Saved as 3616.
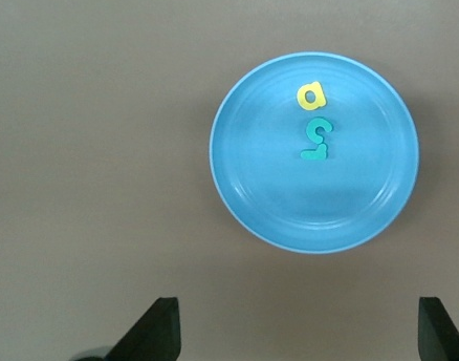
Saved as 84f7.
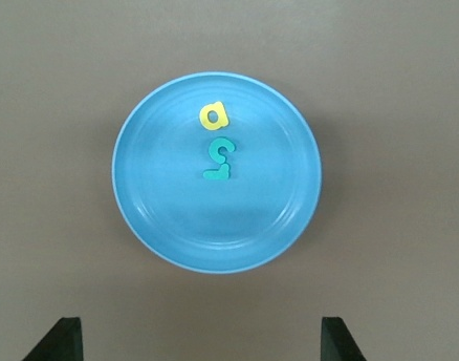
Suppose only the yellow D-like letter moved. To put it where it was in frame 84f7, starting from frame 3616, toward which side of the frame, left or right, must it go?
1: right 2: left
2: left
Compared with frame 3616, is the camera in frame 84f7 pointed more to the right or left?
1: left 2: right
2: right
